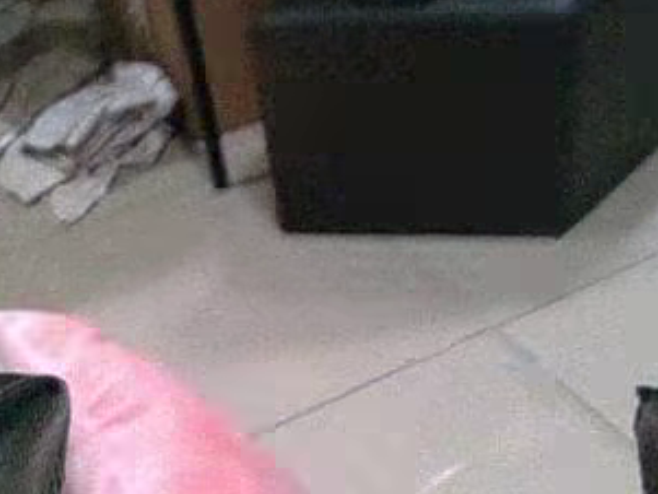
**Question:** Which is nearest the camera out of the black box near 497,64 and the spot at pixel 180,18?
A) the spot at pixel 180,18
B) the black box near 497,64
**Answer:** B

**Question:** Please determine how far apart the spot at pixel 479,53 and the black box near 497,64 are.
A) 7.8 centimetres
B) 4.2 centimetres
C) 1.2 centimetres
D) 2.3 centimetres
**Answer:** D

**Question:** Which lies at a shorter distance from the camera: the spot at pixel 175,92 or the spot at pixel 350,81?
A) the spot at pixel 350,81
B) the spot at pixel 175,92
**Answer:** A

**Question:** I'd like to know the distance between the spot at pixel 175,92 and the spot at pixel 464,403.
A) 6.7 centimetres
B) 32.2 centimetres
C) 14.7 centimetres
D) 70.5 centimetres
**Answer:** D

